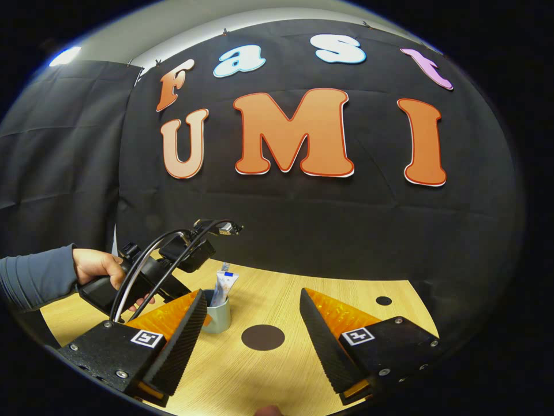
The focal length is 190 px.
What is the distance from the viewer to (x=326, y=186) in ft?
1.61

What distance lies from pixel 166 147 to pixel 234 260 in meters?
0.61

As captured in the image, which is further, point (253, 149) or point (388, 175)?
point (253, 149)

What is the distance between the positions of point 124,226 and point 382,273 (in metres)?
1.11

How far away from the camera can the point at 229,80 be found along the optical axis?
0.50 meters

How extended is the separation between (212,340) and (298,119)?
65.9cm

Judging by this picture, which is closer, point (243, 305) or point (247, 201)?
point (243, 305)

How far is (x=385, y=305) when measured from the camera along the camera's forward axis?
374 millimetres

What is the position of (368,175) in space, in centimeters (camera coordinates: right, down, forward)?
(24.9, -9.7, 44.4)

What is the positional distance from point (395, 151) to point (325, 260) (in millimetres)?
423

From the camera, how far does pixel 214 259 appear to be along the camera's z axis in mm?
679

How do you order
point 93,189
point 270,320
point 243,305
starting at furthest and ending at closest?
1. point 93,189
2. point 243,305
3. point 270,320

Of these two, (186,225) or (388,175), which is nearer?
(388,175)

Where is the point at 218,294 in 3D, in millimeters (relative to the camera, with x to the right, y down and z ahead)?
(-113, 200, 320)

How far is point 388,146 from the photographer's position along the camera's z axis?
0.40m

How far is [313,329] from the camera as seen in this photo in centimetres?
9.9

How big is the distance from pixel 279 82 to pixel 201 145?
37.6 cm

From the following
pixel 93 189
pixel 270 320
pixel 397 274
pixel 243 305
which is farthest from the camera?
pixel 93 189

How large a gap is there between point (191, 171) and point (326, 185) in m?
0.48

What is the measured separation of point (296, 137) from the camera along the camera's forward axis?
0.48 m

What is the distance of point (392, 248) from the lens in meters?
0.46

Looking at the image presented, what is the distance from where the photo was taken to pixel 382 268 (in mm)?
487

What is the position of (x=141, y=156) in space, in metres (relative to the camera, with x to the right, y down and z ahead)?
(-0.622, -0.284, 0.656)
